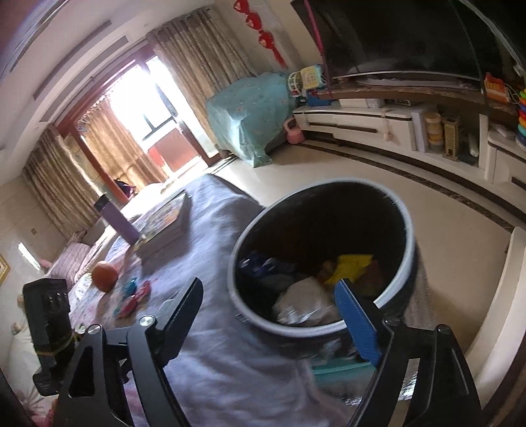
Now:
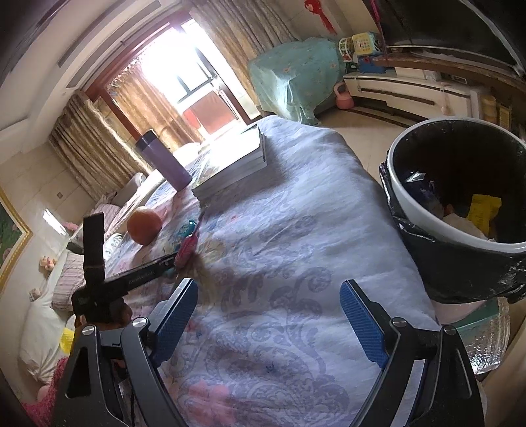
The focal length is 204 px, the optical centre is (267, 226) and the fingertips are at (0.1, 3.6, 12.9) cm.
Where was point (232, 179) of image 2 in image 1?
[160, 244]
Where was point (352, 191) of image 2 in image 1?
[211, 270]
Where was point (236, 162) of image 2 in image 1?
[161, 232]
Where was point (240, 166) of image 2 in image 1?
[165, 234]
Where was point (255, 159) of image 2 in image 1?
[175, 229]
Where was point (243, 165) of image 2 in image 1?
[167, 233]
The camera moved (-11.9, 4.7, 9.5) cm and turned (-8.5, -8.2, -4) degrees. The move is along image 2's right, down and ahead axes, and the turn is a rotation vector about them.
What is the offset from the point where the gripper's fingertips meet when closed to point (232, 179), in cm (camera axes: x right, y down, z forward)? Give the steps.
Match in image 1: (160, 244)
Lens distortion: too large to triangulate
Estimated depth ≈ 35.3 cm
Right of the camera ≈ -6.1 cm
Down from the camera ≈ -8.4 cm
Offset = (right, down, depth) - fingertips = (-6.1, -8.4, 35.3) - (0.1, 3.6, 12.9) = (-6.2, -12.0, 22.4) cm
If I closed now, would that point be between the fingertips? no
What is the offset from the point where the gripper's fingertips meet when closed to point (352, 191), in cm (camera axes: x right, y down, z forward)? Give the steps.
Match in image 1: (211, 270)
Lens distortion: too large to triangulate
Estimated depth ≈ 18.3 cm
Right of the camera ≈ 8.3 cm
Down from the camera ≈ -3.3 cm
Offset = (right, down, depth) - fingertips = (8.3, -3.3, 18.3) - (0.1, 3.6, 12.9) = (8.2, -6.9, 5.4) cm
If I closed now, would that point be between the fingertips? no
